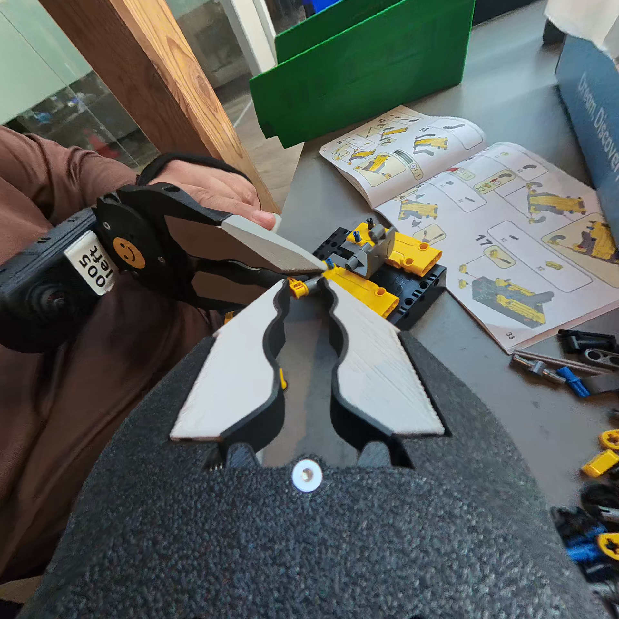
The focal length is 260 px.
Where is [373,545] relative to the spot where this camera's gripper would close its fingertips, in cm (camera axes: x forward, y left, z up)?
(-11.0, -1.1, -5.3)

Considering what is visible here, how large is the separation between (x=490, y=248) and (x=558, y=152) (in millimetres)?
123

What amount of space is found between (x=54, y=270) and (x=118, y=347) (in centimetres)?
13.2

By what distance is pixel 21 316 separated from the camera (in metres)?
0.132

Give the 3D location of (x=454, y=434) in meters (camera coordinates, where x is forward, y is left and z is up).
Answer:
(0.063, -0.035, -0.030)

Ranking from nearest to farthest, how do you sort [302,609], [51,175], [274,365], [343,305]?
[302,609]
[274,365]
[343,305]
[51,175]

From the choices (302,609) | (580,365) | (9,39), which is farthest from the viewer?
(9,39)

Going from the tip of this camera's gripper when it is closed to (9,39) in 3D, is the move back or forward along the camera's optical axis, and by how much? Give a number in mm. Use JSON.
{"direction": "forward", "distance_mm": 1386}

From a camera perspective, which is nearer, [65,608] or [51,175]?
[65,608]

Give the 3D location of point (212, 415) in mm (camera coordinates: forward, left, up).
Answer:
(67, 25, -27)

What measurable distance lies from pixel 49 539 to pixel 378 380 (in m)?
0.336

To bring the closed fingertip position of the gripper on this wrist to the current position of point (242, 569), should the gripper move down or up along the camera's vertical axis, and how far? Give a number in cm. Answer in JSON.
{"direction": "down", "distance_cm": 5.4}

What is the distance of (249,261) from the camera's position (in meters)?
0.156

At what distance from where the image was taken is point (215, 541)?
43 mm

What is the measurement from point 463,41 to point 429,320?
0.361 metres

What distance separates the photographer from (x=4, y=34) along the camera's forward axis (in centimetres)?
151.8

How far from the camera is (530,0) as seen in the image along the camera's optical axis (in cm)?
39.5

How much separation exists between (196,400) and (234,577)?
40mm

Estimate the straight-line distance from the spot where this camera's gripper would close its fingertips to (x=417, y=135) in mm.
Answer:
254

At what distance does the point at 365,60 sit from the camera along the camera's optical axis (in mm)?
328

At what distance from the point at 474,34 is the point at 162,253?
1.916ft

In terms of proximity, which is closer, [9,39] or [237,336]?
[237,336]

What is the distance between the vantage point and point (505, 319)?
0.543ft

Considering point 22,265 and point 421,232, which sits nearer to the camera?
point 22,265

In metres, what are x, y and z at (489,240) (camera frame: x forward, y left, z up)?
(0.200, -0.139, 0.053)

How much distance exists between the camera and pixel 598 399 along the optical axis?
13.1 cm

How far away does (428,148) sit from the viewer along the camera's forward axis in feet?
0.872
